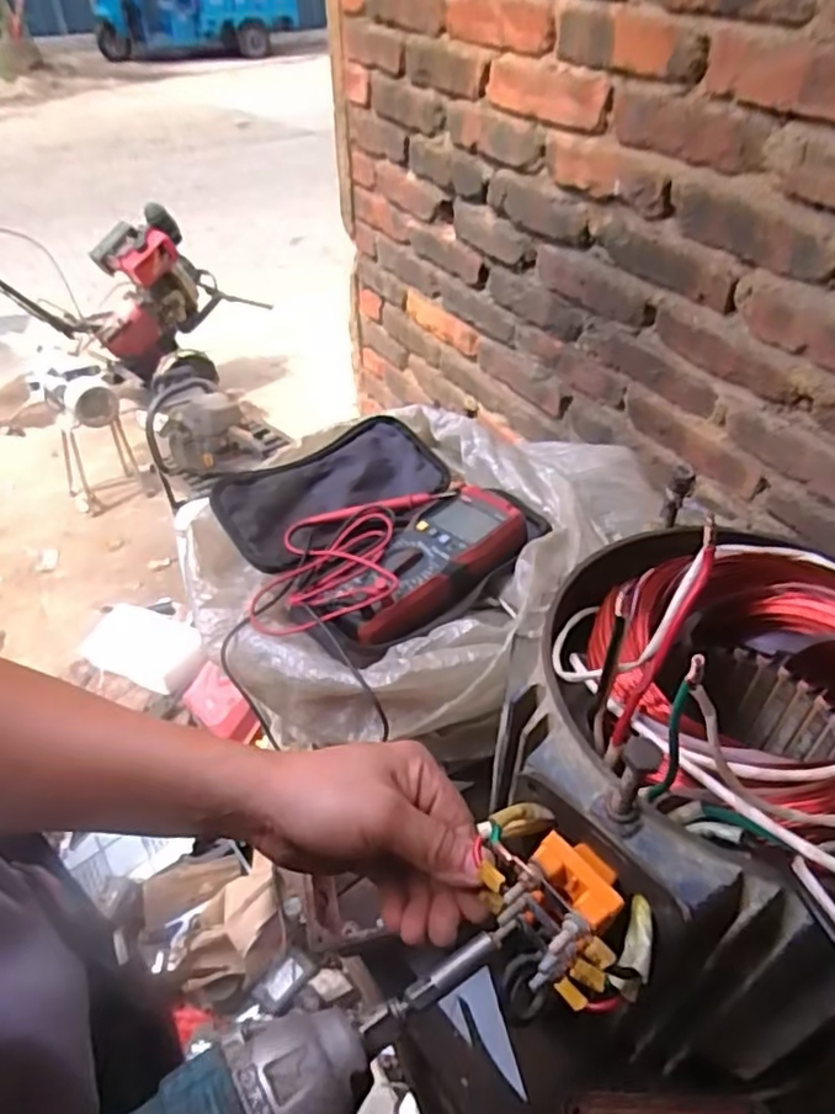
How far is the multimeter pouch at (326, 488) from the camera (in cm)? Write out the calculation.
Edges: (227, 536), (421, 438)
Actual size ~ 21.8 cm
Size in pixels = sqrt((421 - 227)**2 + (536 - 438)**2) = 217 px
Focal length ~ 700 px
Depth = focal length * actual size / size in pixels = 700 * 21.8 / 217 = 70.3 cm
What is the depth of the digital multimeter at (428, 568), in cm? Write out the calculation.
Edges: (344, 636), (512, 501)
Actual size ~ 18.6 cm
Size in pixels = sqrt((512 - 344)**2 + (636 - 501)**2) = 216 px
Depth = focal length * actual size / size in pixels = 700 * 18.6 / 216 = 60.3 cm
